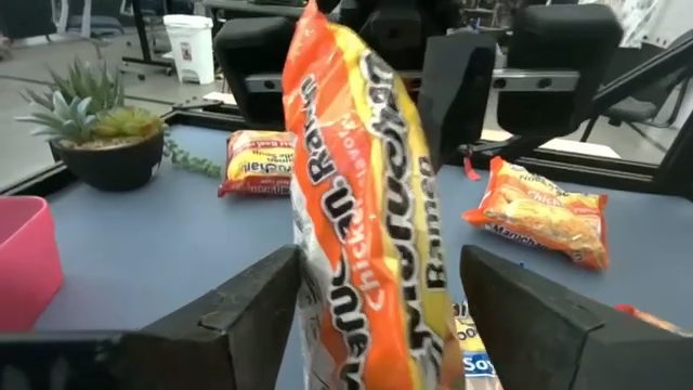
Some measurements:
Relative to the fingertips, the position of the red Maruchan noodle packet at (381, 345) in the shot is lower.
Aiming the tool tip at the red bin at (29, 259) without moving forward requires 22.8 cm left and 6.4 cm down.
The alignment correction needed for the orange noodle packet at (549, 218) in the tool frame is 18.2 cm right and 7.7 cm down.
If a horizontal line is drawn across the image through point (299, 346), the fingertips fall above it.
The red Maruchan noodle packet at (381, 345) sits 3.7 cm from the gripper's fingertips.
